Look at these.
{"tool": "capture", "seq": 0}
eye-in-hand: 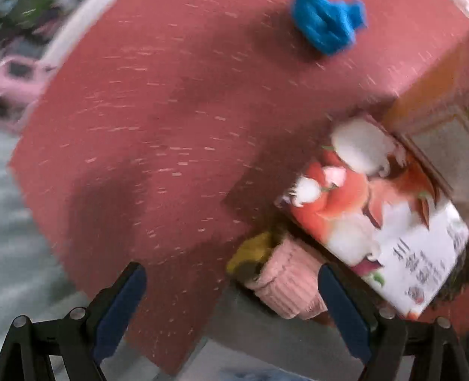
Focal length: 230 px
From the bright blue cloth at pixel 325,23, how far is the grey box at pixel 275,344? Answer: About 26.8 centimeters apart.
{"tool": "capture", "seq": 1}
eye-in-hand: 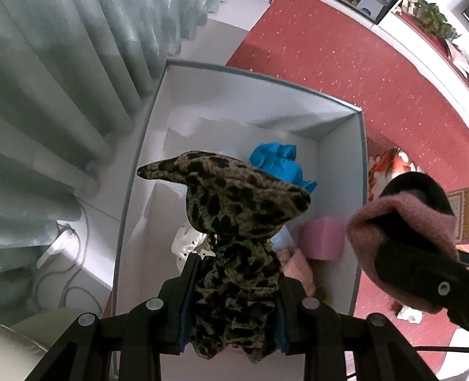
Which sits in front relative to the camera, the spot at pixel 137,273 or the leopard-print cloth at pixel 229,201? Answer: That would be the leopard-print cloth at pixel 229,201.
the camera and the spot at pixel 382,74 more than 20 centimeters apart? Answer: yes
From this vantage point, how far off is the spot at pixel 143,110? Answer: It's roughly 83.4 centimeters from the lens.
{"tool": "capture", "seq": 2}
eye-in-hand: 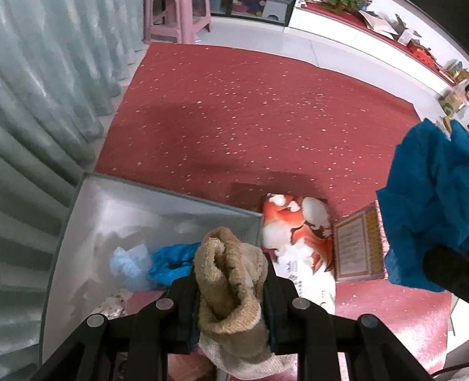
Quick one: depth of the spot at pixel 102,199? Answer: I'd estimate 27.4 centimeters.
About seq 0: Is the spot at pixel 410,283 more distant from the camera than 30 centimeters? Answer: no
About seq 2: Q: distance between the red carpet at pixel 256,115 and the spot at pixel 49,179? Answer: Just about 67.0 centimeters.
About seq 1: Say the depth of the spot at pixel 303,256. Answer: Estimated at 22.2 centimeters.
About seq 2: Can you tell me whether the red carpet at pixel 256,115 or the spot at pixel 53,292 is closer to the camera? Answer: Should be the spot at pixel 53,292.
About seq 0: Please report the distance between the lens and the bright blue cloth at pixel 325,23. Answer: Approximately 16.0 centimeters.
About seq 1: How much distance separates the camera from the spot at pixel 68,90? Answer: About 42.2 centimeters from the camera.
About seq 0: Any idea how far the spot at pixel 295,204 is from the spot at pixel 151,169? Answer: 15.0 centimeters
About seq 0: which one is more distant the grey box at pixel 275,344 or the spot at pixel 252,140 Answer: The spot at pixel 252,140 is the farther one.
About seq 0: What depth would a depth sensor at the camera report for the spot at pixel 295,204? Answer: Estimated at 13.2 centimeters.
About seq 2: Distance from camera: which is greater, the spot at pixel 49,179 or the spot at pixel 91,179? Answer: the spot at pixel 49,179
